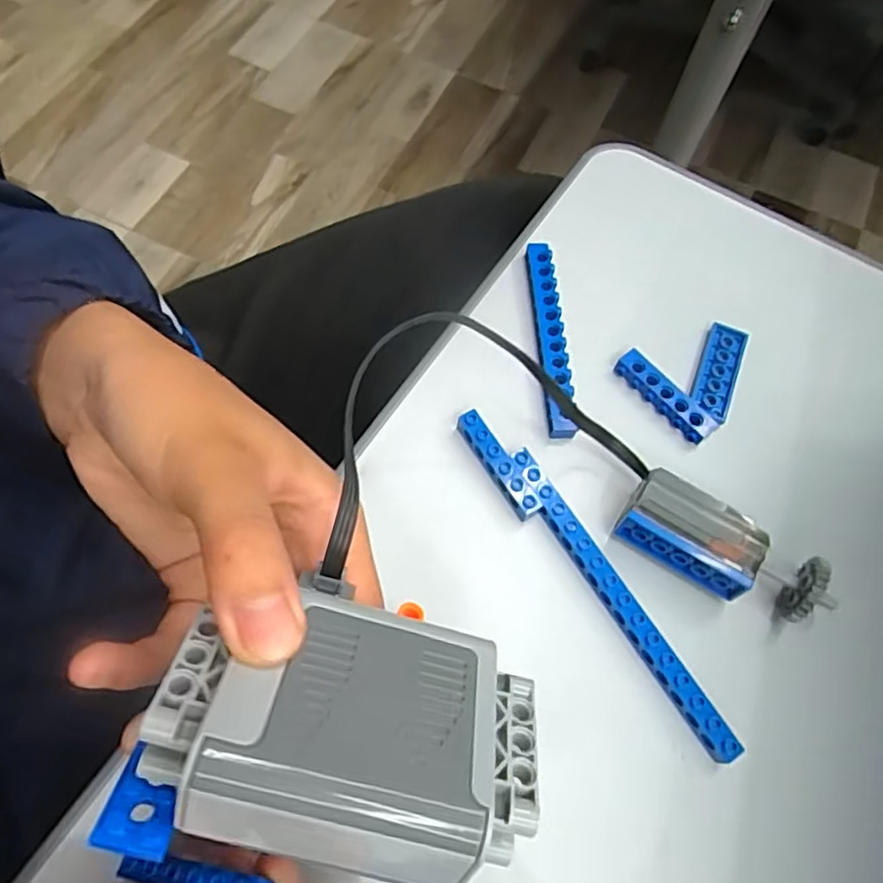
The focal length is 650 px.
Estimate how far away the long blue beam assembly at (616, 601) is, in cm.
23.9
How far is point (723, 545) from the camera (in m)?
0.229
